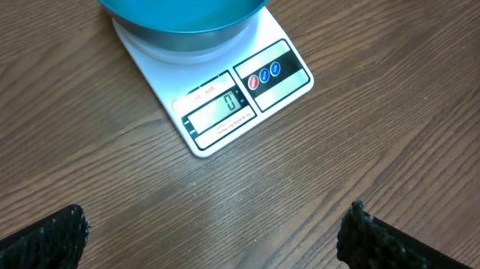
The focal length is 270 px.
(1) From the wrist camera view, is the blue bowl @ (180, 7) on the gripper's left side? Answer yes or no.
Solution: yes
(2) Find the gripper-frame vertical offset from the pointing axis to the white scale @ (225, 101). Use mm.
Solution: down: 23mm
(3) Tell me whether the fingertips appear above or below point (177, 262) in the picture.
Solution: above
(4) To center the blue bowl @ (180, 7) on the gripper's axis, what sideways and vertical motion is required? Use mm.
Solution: left: 37mm, up: 62mm
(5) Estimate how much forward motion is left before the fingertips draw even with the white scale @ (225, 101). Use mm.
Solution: 179mm
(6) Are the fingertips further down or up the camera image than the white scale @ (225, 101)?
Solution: down
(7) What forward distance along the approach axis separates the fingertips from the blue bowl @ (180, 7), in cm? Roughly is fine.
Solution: 22cm
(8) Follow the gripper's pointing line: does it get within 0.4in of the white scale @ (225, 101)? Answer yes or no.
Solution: no
